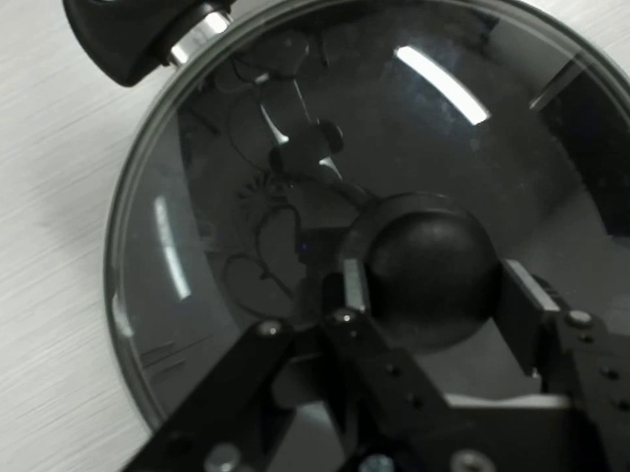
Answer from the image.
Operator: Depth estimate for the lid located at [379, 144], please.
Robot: 208 mm
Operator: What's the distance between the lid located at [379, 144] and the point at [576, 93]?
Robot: 90 mm
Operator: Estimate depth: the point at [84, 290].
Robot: 311 mm
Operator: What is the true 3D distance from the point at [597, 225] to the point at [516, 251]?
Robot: 38 mm
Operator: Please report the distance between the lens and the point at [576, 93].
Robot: 206 mm
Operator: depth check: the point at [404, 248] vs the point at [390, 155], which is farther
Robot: the point at [390, 155]
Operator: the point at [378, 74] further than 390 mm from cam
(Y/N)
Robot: N
